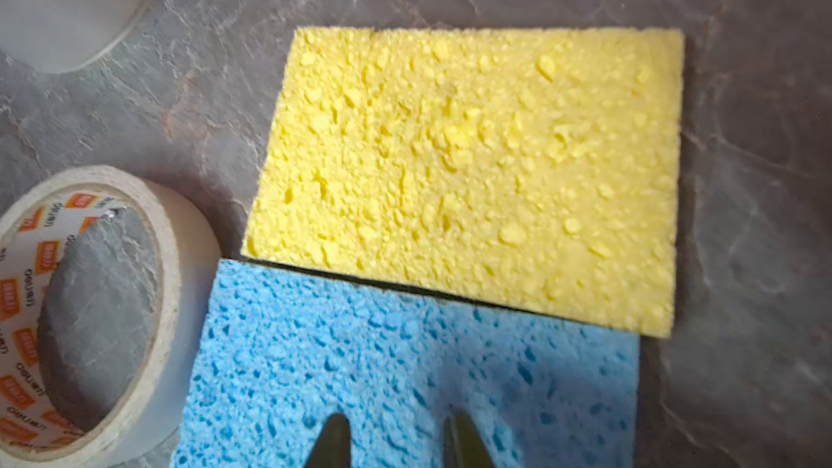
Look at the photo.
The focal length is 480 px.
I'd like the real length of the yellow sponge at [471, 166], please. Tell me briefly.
Tip to tip, the yellow sponge at [471, 166] measures about 11.8 cm.
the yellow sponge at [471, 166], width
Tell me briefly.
To fit around the yellow sponge at [471, 166], the fingers should spread 7.4 cm.
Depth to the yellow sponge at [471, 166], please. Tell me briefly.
The camera is separated from the yellow sponge at [471, 166] by 13.8 cm.
